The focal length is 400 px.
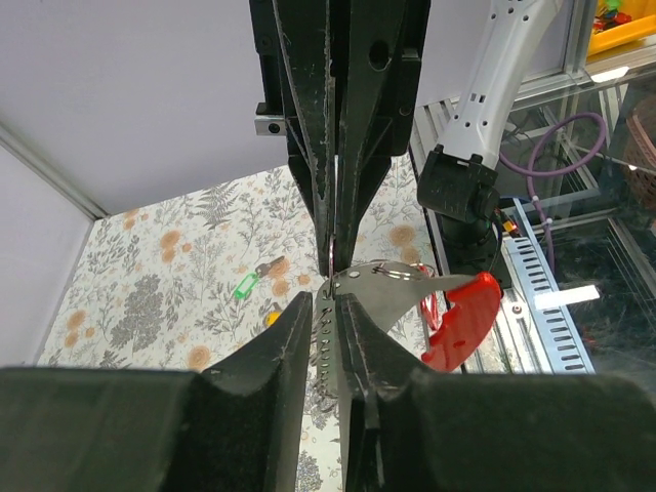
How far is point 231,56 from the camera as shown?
67.1 centimetres

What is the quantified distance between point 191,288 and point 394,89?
0.589m

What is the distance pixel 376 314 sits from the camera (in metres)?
0.153

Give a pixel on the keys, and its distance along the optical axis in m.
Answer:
(246,285), 0.644 m

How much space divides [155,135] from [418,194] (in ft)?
1.874

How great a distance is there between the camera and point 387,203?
649 millimetres

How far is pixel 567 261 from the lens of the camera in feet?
1.637

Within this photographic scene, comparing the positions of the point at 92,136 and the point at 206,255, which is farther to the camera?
the point at 92,136

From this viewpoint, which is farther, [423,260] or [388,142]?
[423,260]

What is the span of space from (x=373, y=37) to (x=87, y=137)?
0.827 meters

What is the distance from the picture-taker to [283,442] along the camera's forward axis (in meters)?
0.068

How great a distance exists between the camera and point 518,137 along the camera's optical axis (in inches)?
25.71

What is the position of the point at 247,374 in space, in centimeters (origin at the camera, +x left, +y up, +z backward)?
(1.5, -2.3, -7.4)

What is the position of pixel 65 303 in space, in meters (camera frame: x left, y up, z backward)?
(0.514, -0.102, -0.764)

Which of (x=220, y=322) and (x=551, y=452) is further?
(x=220, y=322)

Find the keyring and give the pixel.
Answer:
[401, 275]

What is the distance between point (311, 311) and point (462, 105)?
395mm

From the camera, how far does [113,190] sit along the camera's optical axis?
89.2cm

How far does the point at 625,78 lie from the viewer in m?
0.646
